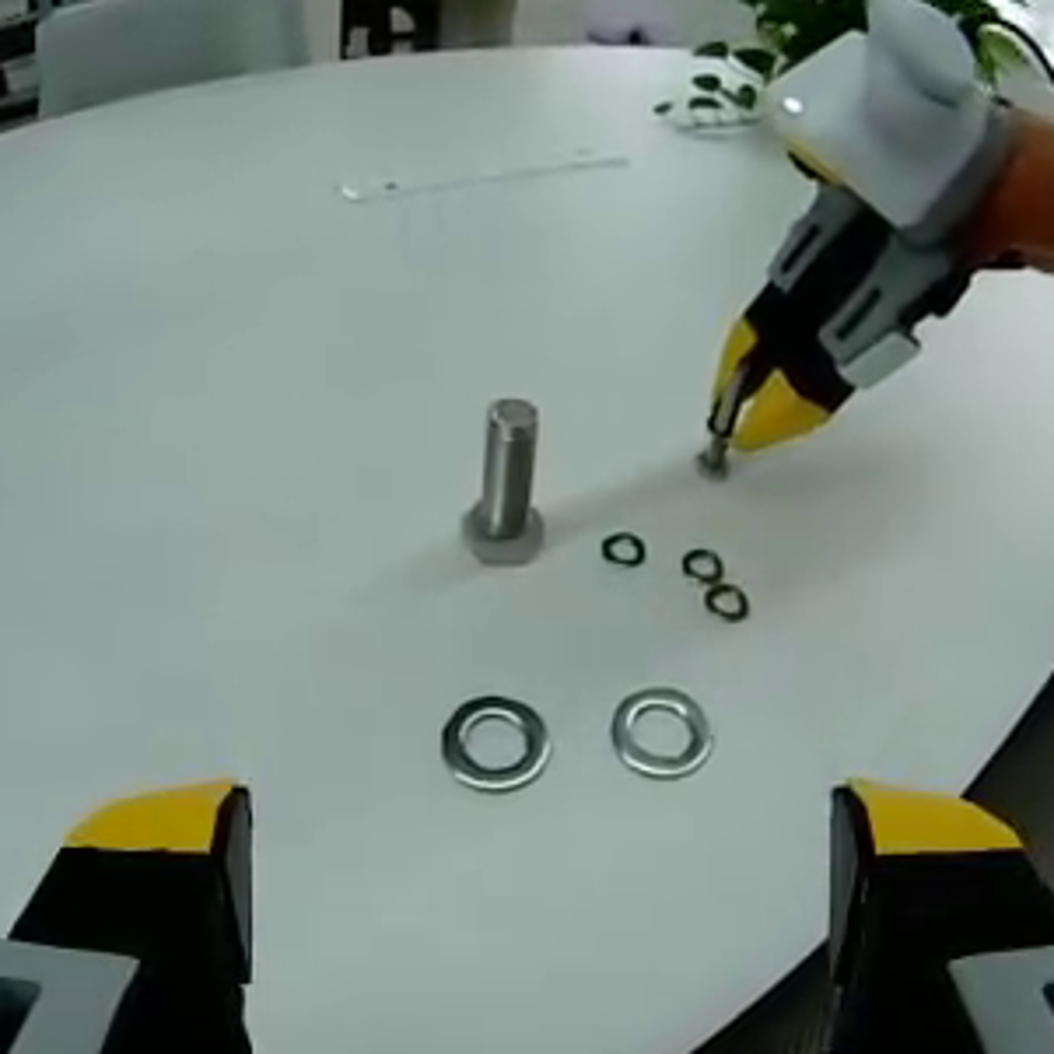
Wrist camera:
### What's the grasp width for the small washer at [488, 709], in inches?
Somewhere near 1.4 inches.

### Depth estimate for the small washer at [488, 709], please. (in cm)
I'd say 25.1 centimetres.

